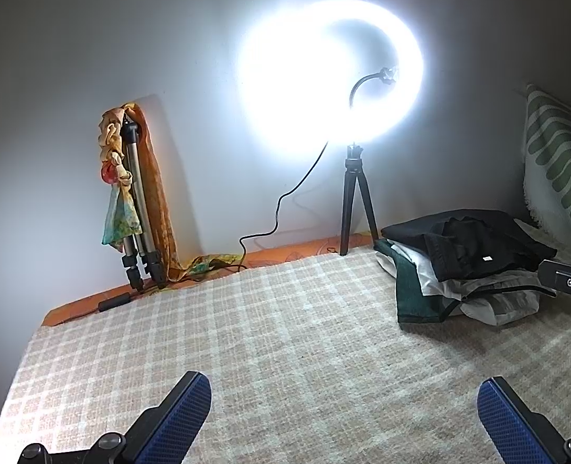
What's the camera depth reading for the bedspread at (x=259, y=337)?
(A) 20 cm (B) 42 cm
(B)
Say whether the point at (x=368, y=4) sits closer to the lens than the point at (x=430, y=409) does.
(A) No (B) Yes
(A)
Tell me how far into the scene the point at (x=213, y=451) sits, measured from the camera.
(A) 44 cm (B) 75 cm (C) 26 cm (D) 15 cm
(C)
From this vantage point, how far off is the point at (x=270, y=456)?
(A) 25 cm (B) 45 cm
(A)
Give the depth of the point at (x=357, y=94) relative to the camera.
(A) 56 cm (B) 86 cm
(A)
